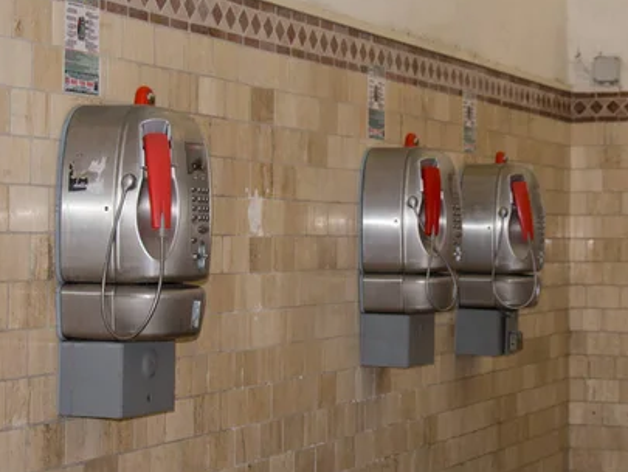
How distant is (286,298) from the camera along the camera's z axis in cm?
586

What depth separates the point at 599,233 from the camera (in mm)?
9070

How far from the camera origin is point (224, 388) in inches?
215

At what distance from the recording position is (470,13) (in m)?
7.70

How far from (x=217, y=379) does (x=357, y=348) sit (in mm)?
1195

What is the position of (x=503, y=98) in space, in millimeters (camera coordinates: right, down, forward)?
(1055, -765, 8067)

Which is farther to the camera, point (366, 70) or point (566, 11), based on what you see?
point (566, 11)

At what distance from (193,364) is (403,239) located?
1370mm

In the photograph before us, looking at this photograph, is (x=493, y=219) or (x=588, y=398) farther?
(x=588, y=398)

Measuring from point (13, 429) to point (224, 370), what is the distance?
46.8 inches

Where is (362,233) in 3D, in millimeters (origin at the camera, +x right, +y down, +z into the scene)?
(212, -10, 6384)

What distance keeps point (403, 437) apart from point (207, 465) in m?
1.76

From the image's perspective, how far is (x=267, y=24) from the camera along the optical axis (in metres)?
5.70

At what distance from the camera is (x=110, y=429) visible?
15.9 feet

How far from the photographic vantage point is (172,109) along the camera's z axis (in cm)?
502

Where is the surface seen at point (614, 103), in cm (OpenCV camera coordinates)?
(189, -83, 906)

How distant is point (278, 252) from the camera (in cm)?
579

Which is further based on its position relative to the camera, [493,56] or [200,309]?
[493,56]

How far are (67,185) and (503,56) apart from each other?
415 cm

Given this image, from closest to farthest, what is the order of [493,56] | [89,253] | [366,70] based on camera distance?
[89,253] < [366,70] < [493,56]

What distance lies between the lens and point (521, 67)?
331 inches

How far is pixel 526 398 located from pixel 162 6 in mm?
4204

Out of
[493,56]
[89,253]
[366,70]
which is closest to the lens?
[89,253]
